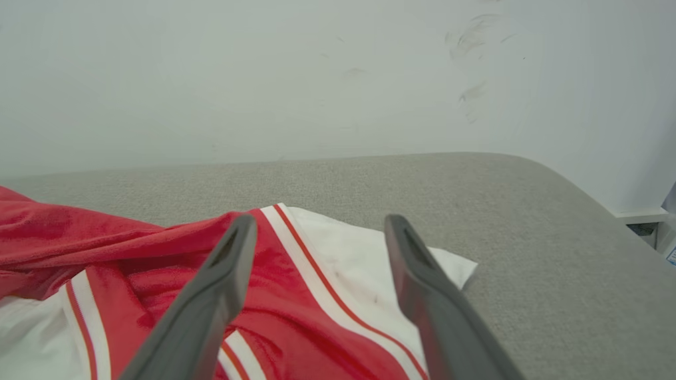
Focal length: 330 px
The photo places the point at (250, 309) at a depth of 0.176 m.
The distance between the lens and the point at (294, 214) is 0.243 m.
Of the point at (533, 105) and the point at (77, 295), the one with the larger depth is the point at (533, 105).
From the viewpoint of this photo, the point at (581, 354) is 0.194 m away.
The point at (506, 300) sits 0.230 m from the camera.
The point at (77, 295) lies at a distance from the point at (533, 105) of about 0.722 m.
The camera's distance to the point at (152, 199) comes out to 0.340 m.
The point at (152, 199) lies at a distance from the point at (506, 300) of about 0.346 m.
